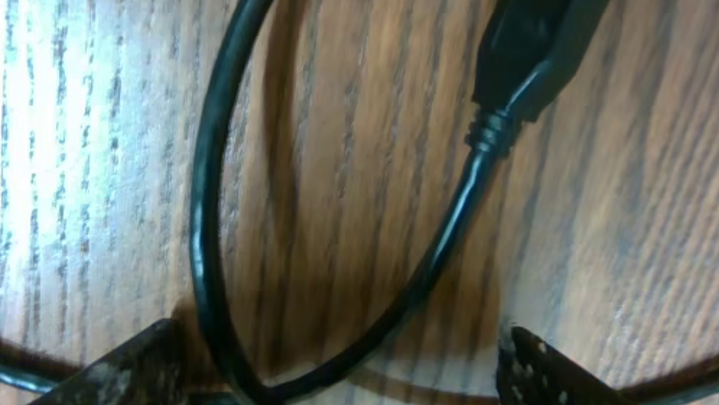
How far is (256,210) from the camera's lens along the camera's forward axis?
0.090 meters

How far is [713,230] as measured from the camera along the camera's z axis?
0.336 ft

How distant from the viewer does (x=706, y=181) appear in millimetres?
99

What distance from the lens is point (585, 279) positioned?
0.102 m

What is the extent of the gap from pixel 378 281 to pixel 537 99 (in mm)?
46

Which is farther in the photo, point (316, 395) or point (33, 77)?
point (316, 395)

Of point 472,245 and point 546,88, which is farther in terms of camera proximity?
point 472,245

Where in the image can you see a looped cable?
[208, 181]

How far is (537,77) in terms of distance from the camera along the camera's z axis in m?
0.075

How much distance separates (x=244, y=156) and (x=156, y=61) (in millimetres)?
22

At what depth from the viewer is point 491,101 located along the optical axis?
0.082 metres

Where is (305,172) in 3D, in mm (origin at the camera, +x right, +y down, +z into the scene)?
(-10, -6, 89)

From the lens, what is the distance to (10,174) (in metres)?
0.083

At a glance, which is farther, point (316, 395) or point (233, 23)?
point (316, 395)

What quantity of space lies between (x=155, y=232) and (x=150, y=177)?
11 mm

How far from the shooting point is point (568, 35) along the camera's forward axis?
0.073 meters

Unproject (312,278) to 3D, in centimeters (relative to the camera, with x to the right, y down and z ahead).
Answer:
(-0.9, 1.5, 9.5)
